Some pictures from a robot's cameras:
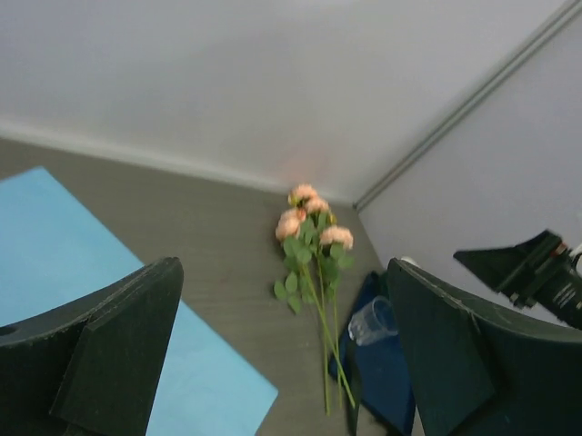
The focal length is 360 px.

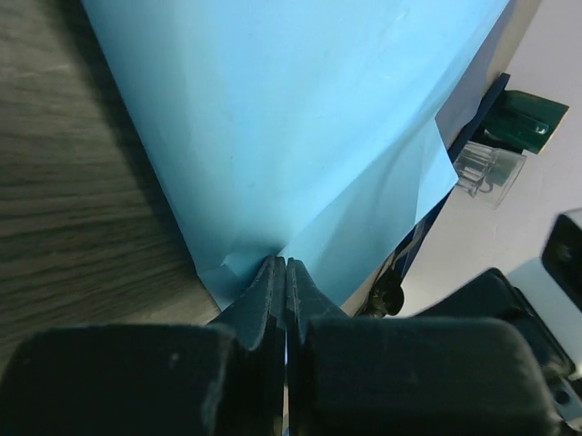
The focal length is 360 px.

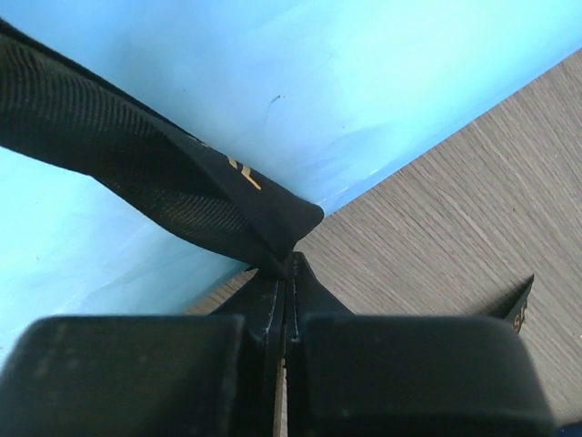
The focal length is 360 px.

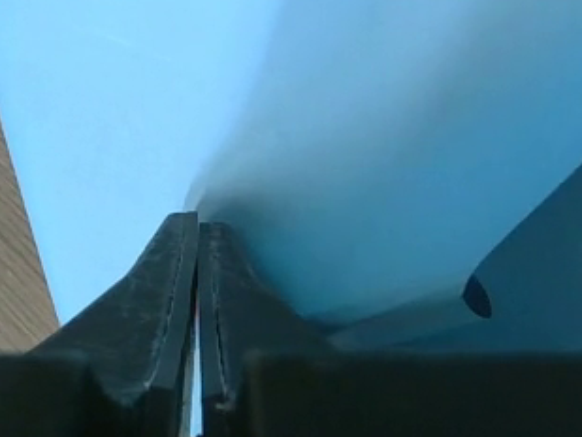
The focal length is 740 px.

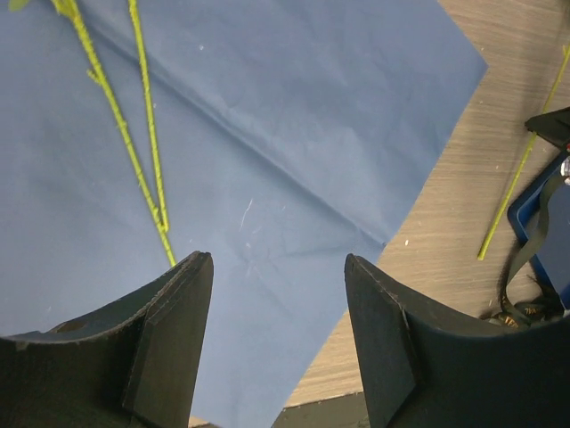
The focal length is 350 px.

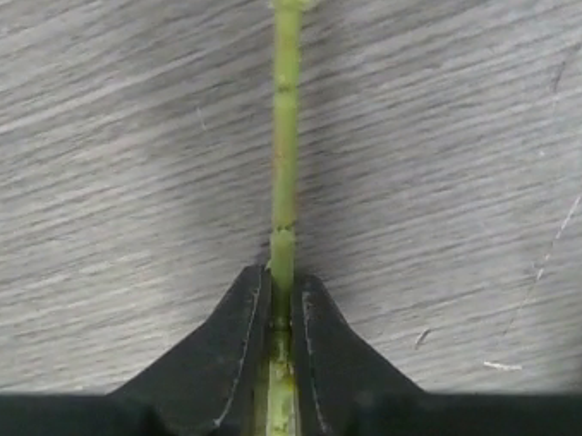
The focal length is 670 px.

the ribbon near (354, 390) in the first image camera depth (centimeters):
69
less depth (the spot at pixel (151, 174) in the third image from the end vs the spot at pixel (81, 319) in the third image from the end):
spot at pixel (81, 319) in the third image from the end
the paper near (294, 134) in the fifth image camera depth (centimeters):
36
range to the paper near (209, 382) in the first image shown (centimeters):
55
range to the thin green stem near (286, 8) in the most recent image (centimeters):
13
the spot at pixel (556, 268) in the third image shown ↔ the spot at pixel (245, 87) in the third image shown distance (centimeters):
20
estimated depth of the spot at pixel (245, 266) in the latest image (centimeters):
15
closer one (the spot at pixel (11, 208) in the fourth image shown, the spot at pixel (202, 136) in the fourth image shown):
spot at pixel (202, 136) in the fourth image shown
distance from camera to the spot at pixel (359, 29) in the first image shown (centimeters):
69
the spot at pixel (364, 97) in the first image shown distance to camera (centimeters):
83
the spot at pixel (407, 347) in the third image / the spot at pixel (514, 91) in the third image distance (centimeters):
19
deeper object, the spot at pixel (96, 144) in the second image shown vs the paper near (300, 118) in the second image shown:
paper near (300, 118) in the second image shown
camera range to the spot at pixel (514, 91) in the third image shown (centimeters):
18
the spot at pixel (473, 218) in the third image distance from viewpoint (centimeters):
18
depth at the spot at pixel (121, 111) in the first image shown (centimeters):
67
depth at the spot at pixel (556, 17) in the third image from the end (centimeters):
10
